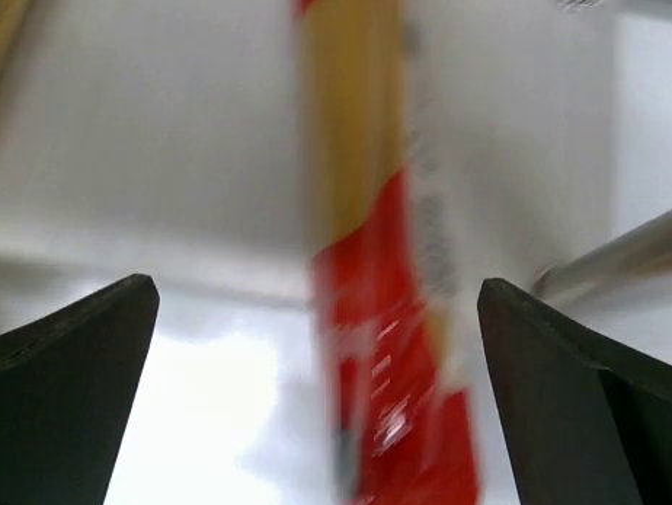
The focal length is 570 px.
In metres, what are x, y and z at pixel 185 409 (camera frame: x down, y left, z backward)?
(0.081, 0.078, -0.300)

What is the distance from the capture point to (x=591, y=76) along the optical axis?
25.9 cm

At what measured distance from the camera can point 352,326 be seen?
0.666ft

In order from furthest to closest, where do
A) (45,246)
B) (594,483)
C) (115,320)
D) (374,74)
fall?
(45,246) → (374,74) → (115,320) → (594,483)

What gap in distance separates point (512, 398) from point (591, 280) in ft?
0.295

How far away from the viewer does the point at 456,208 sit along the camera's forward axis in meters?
0.248

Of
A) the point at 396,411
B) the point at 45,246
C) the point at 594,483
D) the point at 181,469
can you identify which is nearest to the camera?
the point at 594,483

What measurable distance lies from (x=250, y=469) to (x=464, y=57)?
0.228 meters

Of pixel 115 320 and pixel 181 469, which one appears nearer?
pixel 115 320

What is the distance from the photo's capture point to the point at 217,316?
31.0cm

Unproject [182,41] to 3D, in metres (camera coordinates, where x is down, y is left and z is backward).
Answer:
(-0.103, 0.075, -0.271)

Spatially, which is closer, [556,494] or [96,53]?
[556,494]

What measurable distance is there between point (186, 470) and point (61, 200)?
0.147 metres

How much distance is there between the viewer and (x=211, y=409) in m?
0.300

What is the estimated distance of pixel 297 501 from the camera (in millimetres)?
290

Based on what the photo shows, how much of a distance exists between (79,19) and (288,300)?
174mm

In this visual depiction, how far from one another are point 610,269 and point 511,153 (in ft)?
0.287

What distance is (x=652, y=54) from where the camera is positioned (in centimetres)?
33.7

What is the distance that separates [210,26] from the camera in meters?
0.272

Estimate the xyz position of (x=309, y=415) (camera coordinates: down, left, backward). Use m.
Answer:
(0.083, 0.014, -0.298)

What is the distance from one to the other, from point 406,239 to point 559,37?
13.5cm

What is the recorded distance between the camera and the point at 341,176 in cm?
22.2

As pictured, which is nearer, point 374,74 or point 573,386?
point 573,386
